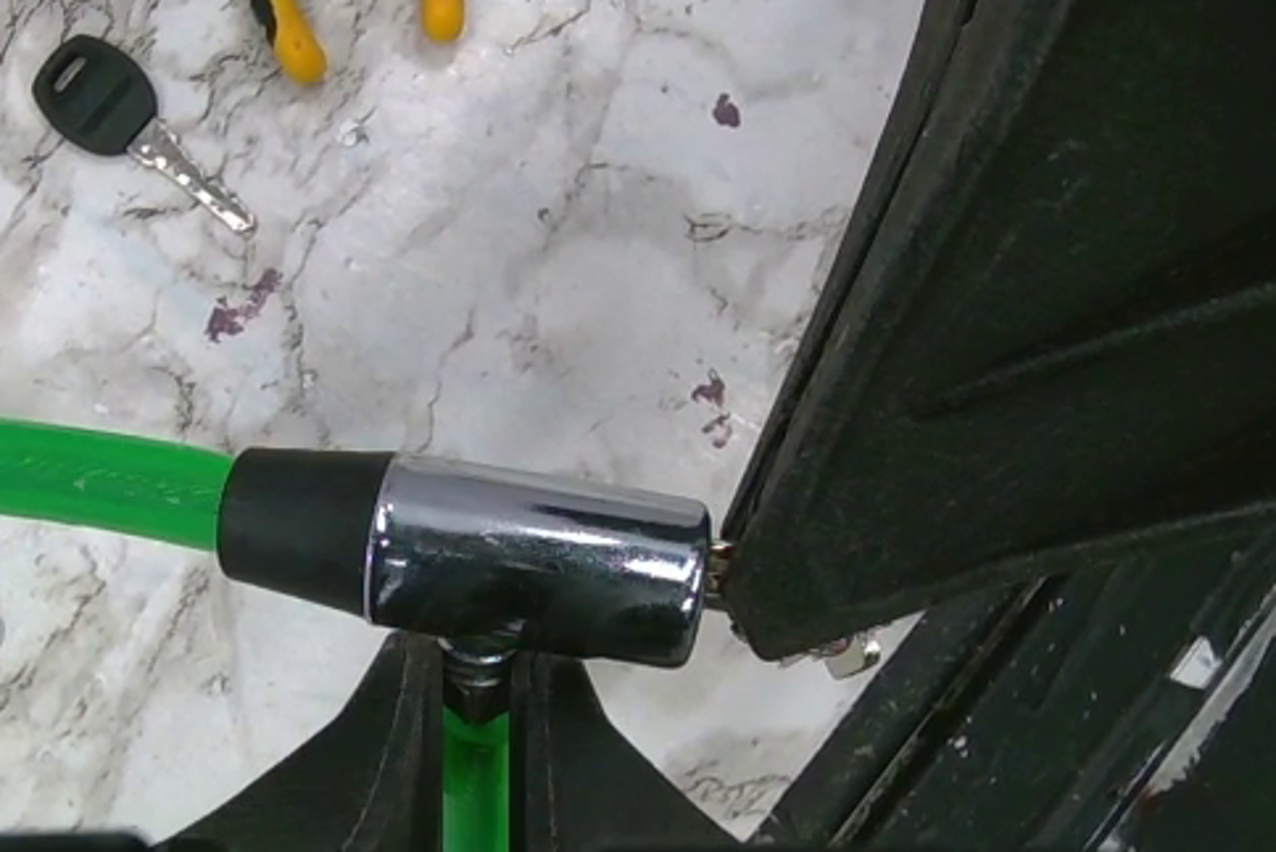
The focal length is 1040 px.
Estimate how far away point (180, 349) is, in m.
0.28
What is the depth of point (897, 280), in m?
0.10
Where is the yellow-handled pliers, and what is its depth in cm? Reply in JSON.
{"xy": [283, 14], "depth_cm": 26.0}
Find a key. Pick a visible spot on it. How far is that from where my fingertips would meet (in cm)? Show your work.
Where the fingertips would meet: at (489, 658), depth ~ 14.9 cm
Key: at (96, 93), depth ~ 26.3 cm
Ahead = object depth - fingertip depth = 26.3 - 14.9 = 11.4 cm
Right of the fingertips ~ -10.6 cm
Down from the fingertips ~ -13.0 cm
Distance = sqrt(ahead**2 + right**2 + down**2) = sqrt(11.4**2 + (-10.6)**2 + (-13.0)**2) = 20.3 cm
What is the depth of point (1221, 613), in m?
0.32
